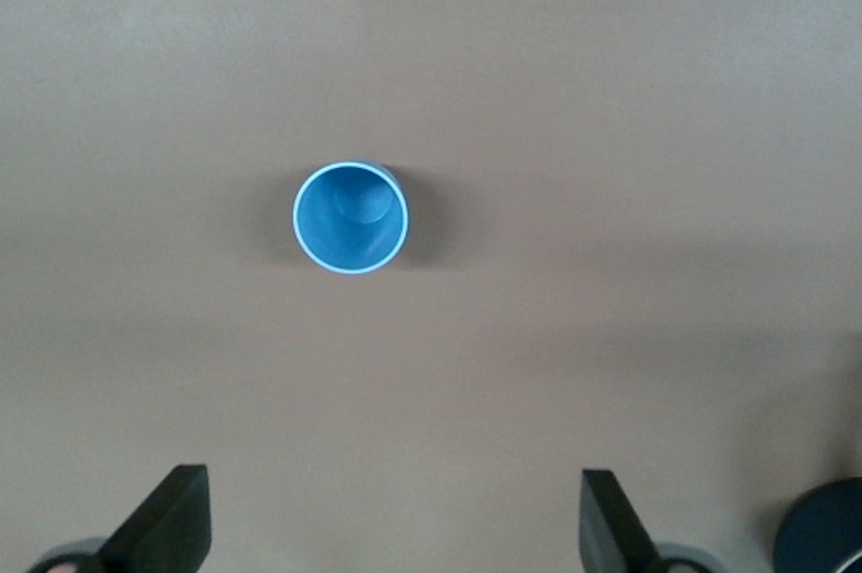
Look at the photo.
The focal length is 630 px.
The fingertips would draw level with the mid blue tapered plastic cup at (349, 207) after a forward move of 38.3 centimeters.
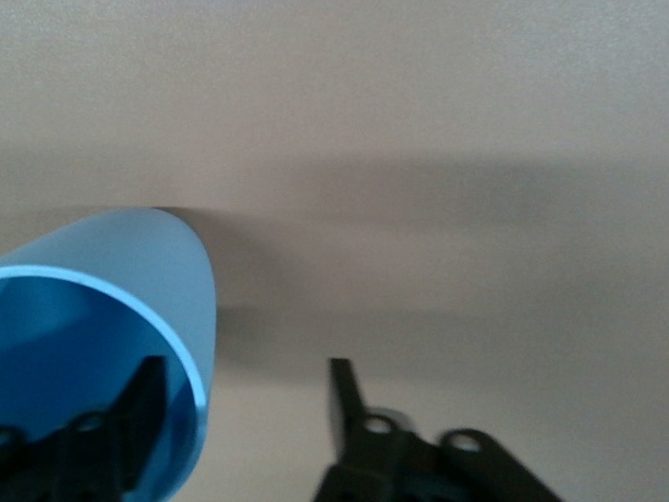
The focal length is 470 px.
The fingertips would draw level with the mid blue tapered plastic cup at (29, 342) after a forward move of 1.0 centimeters.
